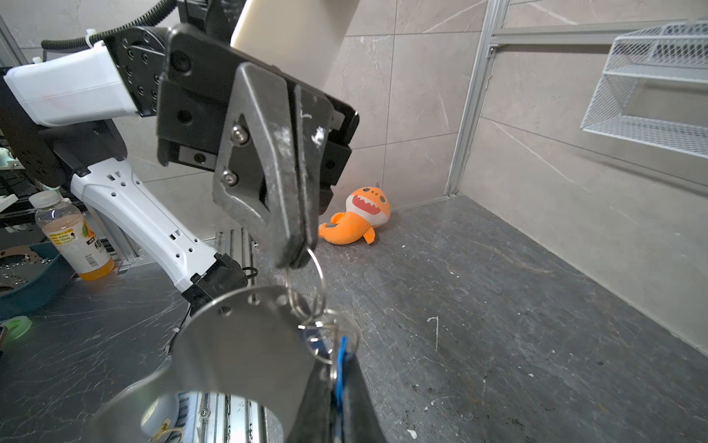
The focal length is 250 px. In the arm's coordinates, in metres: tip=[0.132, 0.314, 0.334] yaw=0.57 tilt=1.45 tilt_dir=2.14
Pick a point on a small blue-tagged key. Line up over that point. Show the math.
Small blue-tagged key: pixel (341, 356)
Going straight down, the gripper lands at: (335, 363)
Gap right in the image ≈ 0.003 m
Gap up in the image ≈ -0.003 m
Image right, in the arm's axes = (cos(yaw), sin(yaw)) = (cos(0.57), sin(0.57)) = (0.842, 0.540)
Image up, in the arm's axes = (-sin(yaw), cos(yaw)) = (-0.540, 0.842)
Move = gap right * image right + gap up * image up = 0.003 * (0.842, 0.540) + (-0.003) * (-0.540, 0.842) = (0.004, -0.001) m
Goal = tip + move = (0.132, 0.314) + (0.004, -0.001) = (0.136, 0.313) m
Length of the move = sqrt(0.004^2 + (-0.001)^2) = 0.004 m
Lined up before moving (within 0.02 m)? 0.004 < 0.02, so yes
